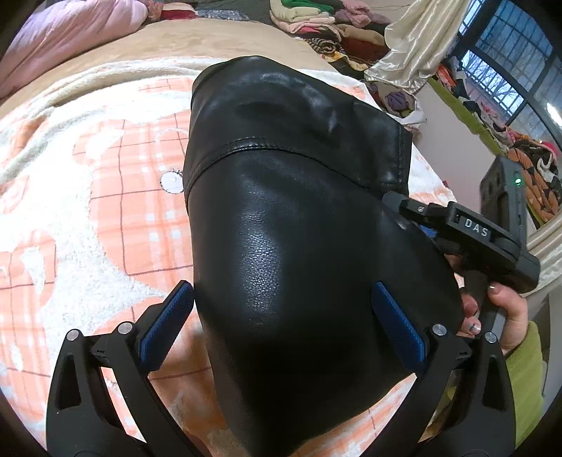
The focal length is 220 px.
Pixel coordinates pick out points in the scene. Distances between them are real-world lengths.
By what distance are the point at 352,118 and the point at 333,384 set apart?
7.17 inches

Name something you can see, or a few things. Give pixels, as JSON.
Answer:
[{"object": "orange-and-white blanket", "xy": [88, 196]}]

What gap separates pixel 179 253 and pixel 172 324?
0.08 m

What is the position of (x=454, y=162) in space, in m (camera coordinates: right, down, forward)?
(1.276, -0.447, 1.160)

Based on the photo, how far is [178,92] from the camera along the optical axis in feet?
0.88

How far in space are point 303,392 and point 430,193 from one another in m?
0.41

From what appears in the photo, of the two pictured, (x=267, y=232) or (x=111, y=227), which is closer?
(x=267, y=232)

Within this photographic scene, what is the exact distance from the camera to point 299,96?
14.0 cm

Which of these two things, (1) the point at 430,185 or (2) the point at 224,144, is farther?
(1) the point at 430,185

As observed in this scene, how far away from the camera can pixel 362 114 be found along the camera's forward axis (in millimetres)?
160

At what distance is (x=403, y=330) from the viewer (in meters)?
0.07

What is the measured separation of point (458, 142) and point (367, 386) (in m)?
1.74

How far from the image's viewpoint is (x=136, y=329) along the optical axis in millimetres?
61

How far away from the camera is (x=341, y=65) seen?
45.93 inches

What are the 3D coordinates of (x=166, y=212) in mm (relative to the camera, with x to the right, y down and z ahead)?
(-99, -10, 169)

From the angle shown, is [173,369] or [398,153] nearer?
[173,369]

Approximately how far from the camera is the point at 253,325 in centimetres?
7.5

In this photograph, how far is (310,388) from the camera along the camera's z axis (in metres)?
0.07
